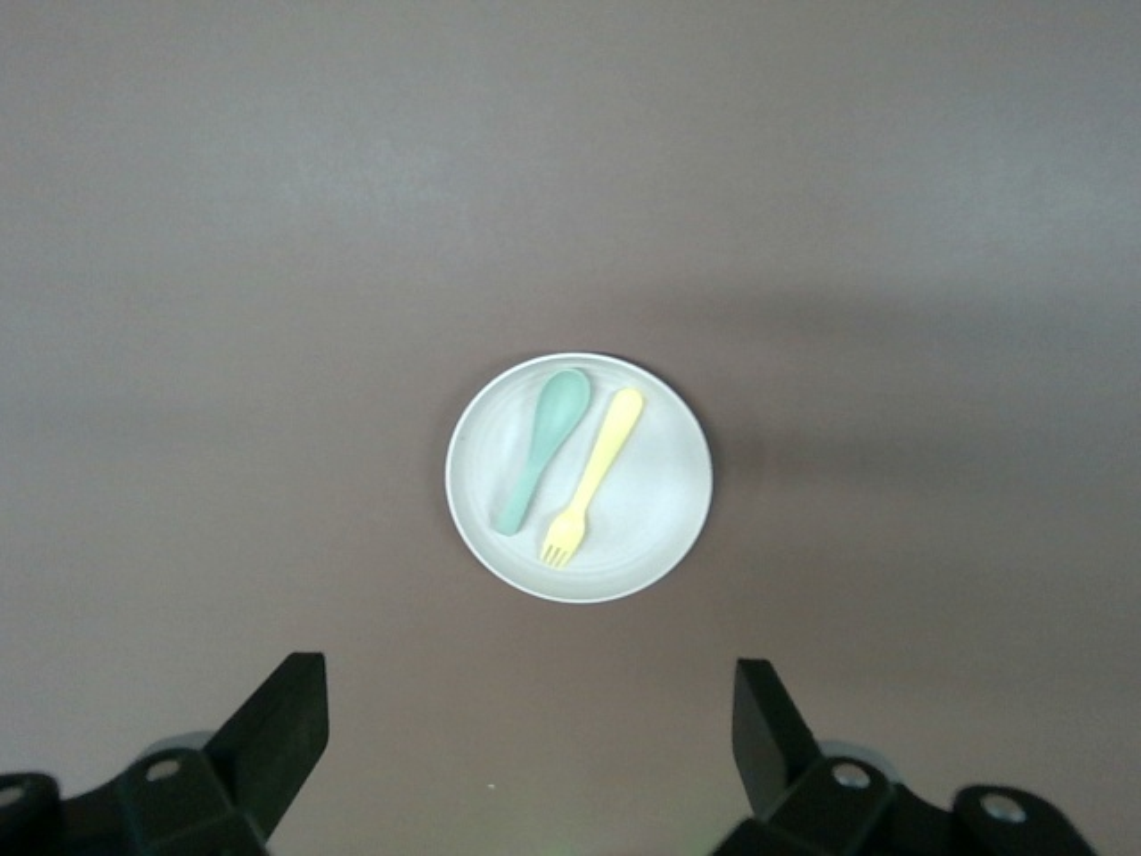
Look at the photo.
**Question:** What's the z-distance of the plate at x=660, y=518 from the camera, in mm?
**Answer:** 542

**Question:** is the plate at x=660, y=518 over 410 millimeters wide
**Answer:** nope

